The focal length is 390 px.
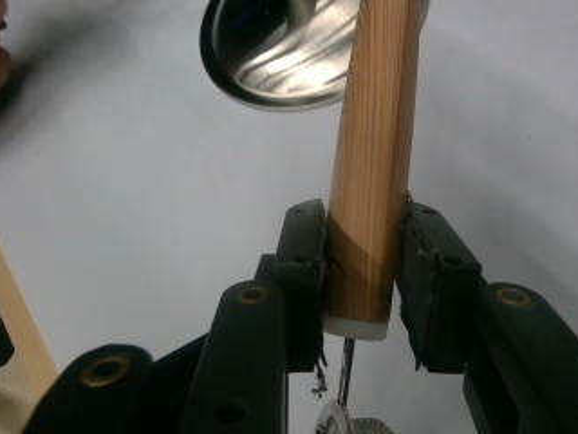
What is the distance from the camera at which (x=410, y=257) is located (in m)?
0.087

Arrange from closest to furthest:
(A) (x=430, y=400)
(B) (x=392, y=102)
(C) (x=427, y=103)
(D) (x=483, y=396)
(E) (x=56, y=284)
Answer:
(D) (x=483, y=396), (B) (x=392, y=102), (A) (x=430, y=400), (C) (x=427, y=103), (E) (x=56, y=284)

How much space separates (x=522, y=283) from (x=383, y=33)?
12.3 centimetres

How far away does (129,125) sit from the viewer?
26.6 cm

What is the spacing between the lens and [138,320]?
0.218m

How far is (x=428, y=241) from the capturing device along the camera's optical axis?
0.267 ft

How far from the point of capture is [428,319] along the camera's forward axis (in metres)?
0.076

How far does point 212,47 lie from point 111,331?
0.596 ft

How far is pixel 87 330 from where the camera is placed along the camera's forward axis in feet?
0.742

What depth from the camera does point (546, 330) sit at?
0.059 m

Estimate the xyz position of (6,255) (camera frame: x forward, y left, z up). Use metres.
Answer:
(0.264, 0.179, -0.025)

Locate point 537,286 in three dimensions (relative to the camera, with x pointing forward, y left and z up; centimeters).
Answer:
(15.6, -10.4, -2.9)

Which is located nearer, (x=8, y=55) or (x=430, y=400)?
(x=430, y=400)

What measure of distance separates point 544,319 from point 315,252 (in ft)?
0.141

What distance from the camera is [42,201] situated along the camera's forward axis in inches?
10.63

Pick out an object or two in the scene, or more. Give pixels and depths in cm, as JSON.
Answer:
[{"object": "wooden-handled strainer", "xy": [371, 170], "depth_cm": 9.3}]

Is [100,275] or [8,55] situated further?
[8,55]

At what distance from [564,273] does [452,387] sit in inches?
2.62
